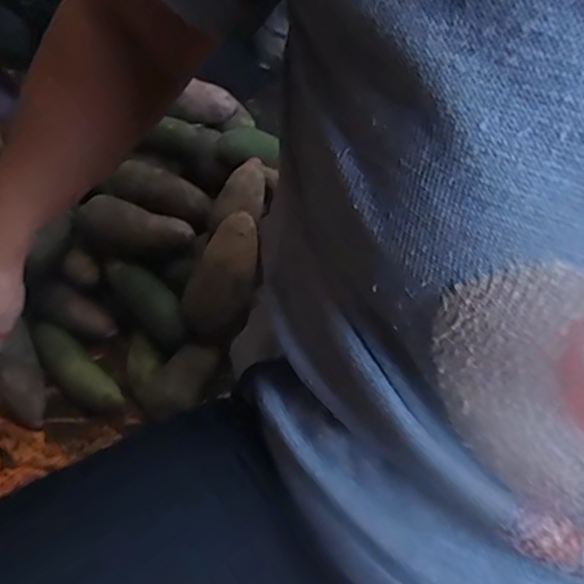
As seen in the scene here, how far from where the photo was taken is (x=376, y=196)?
17.3 centimetres

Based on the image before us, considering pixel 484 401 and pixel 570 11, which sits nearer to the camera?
pixel 570 11

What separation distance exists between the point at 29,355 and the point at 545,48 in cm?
76.1

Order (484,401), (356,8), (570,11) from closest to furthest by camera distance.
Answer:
(570,11) < (356,8) < (484,401)

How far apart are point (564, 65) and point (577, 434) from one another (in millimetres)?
104

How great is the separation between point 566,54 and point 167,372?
64.6 centimetres

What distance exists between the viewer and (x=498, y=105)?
14.2 cm

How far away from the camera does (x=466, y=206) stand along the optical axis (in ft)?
0.500

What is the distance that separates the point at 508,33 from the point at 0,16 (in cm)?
99.8

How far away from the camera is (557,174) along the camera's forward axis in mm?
141

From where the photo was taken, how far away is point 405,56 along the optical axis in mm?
149

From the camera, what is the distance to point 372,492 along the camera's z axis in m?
0.235

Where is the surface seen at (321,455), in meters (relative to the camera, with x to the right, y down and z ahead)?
(0.013, 0.077, 0.253)

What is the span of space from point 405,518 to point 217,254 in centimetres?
51.5

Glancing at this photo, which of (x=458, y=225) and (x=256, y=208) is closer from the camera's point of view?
(x=458, y=225)

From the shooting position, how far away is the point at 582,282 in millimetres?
145

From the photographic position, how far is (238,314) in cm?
73.8

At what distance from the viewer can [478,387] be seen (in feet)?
0.572

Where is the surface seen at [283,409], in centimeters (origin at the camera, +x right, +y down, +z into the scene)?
(-0.5, 6.0, 27.5)

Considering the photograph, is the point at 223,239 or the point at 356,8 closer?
the point at 356,8

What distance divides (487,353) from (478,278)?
0.96 inches

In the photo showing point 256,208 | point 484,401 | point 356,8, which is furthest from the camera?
point 256,208

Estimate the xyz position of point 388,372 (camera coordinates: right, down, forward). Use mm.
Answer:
(35, 30, 204)
